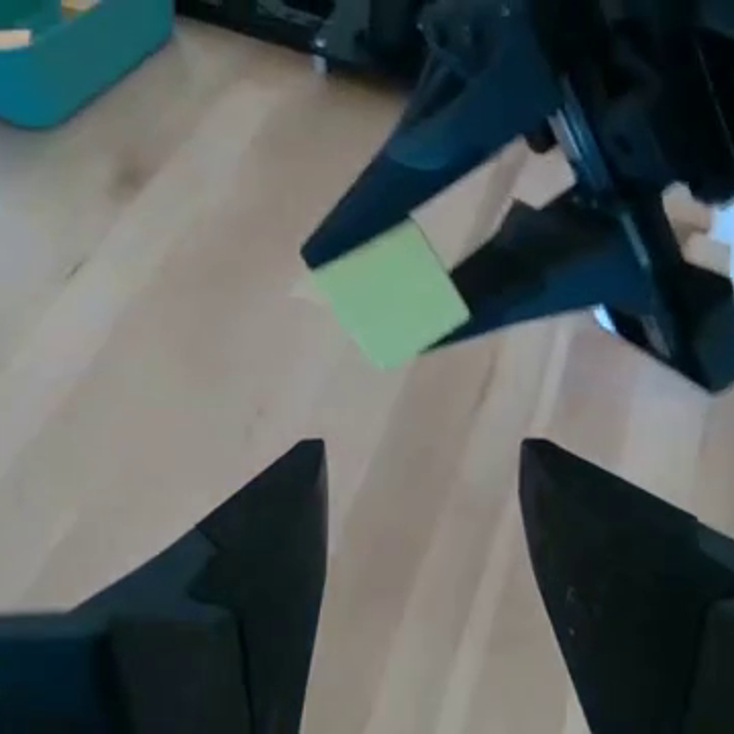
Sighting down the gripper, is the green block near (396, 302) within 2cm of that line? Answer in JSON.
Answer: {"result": true}
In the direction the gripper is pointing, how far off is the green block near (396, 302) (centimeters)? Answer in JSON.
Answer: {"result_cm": 7.5}
